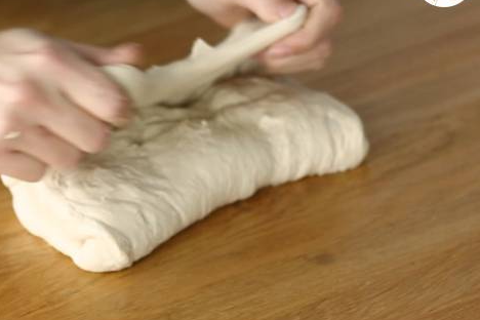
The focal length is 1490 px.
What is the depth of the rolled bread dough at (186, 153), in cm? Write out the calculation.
Edges: (25, 229), (331, 96)
True size ≈ 26.8 cm
Apparent size = √((331 − 25)² + (229 − 96)²) = 334 px
Distance from the camera = focal length × true size / apparent size = 1490 × 26.8 / 334 = 119.6 cm
